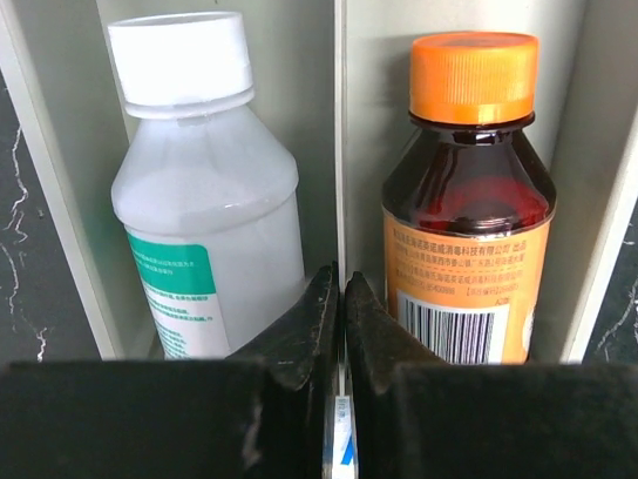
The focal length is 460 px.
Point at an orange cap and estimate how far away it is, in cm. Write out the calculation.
Position in the image: (472, 79)
Edges: (411, 78), (535, 78)
Size in the image = 535 - 411 = 124 px
True size ≈ 2.8 cm
Distance from the camera = focal length * true size / size in the image = 460 * 2.8 / 124 = 10.4 cm
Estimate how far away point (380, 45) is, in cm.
14.5
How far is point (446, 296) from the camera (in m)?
0.116
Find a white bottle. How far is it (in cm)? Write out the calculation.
Position in the image: (204, 197)
Edges: (111, 191), (297, 179)
Size in the image = sqrt((297 - 111)^2 + (191 - 179)^2) = 186 px
True size ≈ 4.8 cm
Distance from the camera = focal length * true size / size in the image = 460 * 4.8 / 186 = 11.9 cm
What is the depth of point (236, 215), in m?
0.113
